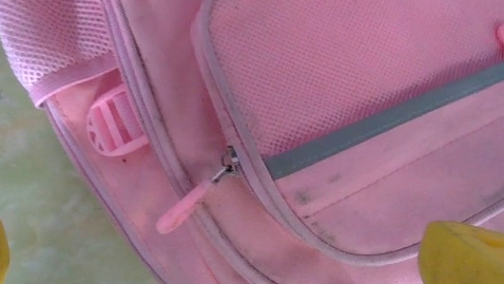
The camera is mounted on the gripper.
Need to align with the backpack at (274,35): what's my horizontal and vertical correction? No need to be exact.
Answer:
right by 0.03 meters, up by 0.00 meters
